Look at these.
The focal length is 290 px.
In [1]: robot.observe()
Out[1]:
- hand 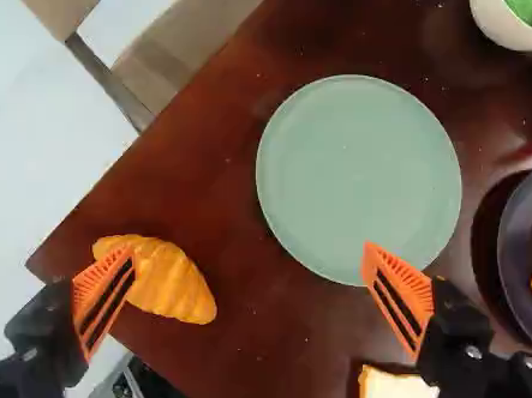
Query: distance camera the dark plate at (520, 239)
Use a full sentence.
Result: The range from the camera to the dark plate at (520, 239) is 15.2 in.
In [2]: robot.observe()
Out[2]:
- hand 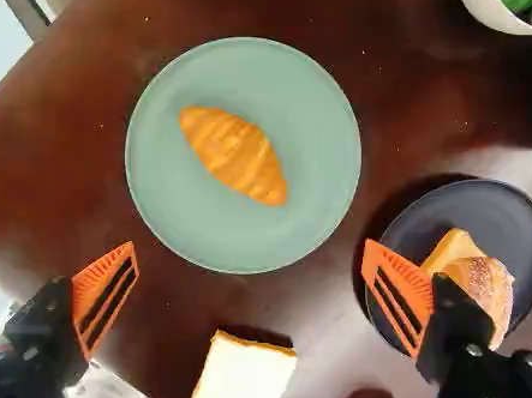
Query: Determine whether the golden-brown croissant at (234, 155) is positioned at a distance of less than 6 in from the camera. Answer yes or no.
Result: no
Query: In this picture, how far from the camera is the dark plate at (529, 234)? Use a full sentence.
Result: From the viewpoint of this photo, the dark plate at (529, 234) is 15.5 in away.
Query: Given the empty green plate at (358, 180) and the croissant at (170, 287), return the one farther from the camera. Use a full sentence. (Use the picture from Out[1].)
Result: Out of the empty green plate at (358, 180) and the croissant at (170, 287), the one further from the camera is the empty green plate.
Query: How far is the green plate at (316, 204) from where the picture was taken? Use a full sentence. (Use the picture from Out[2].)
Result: The camera is separated from the green plate at (316, 204) by 13.6 in.
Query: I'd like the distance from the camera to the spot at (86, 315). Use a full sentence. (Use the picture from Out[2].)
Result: From the lens, the spot at (86, 315) is about 4.8 in away.
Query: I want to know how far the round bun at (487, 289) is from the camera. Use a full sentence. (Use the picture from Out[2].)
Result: The depth at the round bun at (487, 289) is 12.8 in.
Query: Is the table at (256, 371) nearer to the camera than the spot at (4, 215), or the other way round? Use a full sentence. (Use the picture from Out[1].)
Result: Of the spot at (4, 215) and the table at (256, 371), the lower depth value goes to the table at (256, 371).
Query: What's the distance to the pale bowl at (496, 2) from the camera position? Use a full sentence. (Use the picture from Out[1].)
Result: The camera is separated from the pale bowl at (496, 2) by 14.4 in.
